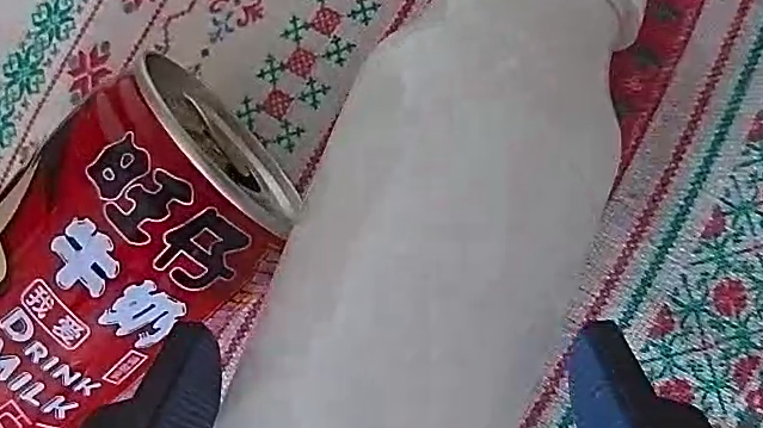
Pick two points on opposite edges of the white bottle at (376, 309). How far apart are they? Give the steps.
Physical size ≈ 4.5 cm
Opposite edges: (277, 269), (546, 377)
Size in the image = √((546 - 277)² + (377 - 269)²) = 290 px
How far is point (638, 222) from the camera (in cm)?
13.3
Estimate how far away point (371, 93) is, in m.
0.111
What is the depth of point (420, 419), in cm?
9.8
